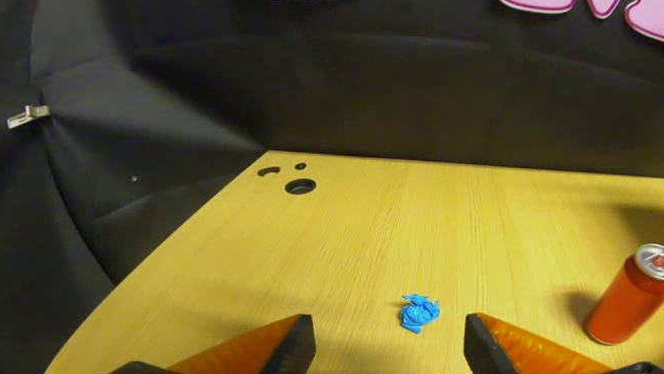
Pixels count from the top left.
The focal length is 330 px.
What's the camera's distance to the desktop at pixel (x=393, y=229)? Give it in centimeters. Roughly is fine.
I'd say 45 cm.
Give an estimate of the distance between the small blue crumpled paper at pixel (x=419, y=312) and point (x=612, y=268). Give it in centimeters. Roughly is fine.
Best guess: 27 cm.
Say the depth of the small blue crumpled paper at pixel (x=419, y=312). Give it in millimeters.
283 mm.
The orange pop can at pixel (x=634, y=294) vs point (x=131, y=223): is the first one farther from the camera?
no
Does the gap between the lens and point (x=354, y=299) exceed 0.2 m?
yes
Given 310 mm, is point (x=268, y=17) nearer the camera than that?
no
